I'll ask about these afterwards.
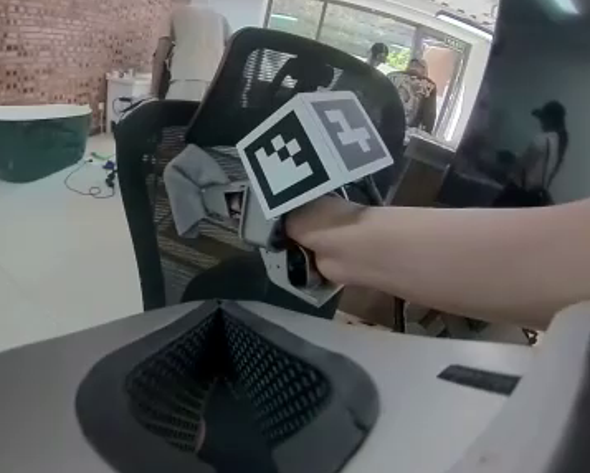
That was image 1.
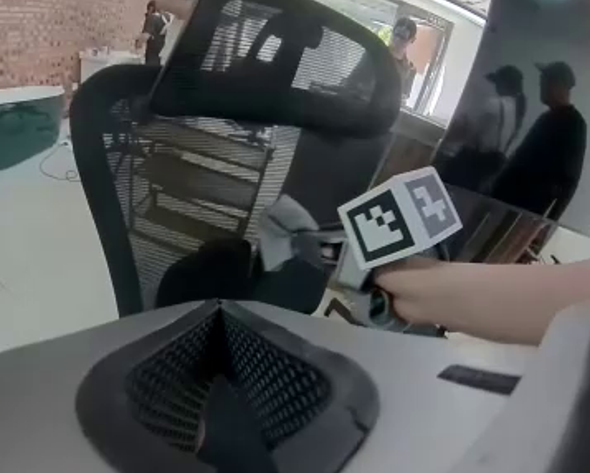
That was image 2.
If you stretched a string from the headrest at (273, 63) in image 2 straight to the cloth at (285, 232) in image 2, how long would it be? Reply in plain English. In the real scene, the headrest at (273, 63) in image 2 and the cloth at (285, 232) in image 2 are separated by 231mm, point to point.
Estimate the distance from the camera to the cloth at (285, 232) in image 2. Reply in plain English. The cloth at (285, 232) in image 2 lies at roughly 371mm from the camera.
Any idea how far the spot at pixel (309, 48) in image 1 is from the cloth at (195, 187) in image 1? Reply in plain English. Measured point to point, the spot at pixel (309, 48) in image 1 and the cloth at (195, 187) in image 1 are 215mm apart.
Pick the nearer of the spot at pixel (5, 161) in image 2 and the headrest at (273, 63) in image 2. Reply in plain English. Between the spot at pixel (5, 161) in image 2 and the headrest at (273, 63) in image 2, the lens is nearest to the headrest at (273, 63) in image 2.
